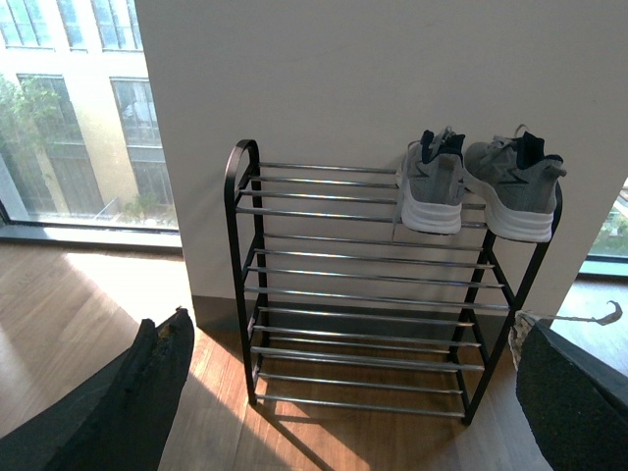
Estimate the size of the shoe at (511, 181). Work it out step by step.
True size ≈ 13.1 cm
Opposite edges: (499, 235), (521, 138)
Apparent size = √((521 − 499)² + (235 − 138)²) = 99 px
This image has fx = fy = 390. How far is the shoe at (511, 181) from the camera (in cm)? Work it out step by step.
Depth = focal length × true size / apparent size = 390 × 13.1 / 99 = 51.6 cm
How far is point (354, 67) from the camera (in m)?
0.635
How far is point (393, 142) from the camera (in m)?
0.689
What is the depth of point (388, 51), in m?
0.617
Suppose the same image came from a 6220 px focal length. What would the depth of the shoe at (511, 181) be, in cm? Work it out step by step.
Depth = focal length × true size / apparent size = 6220 × 13.1 / 99 = 823.1 cm
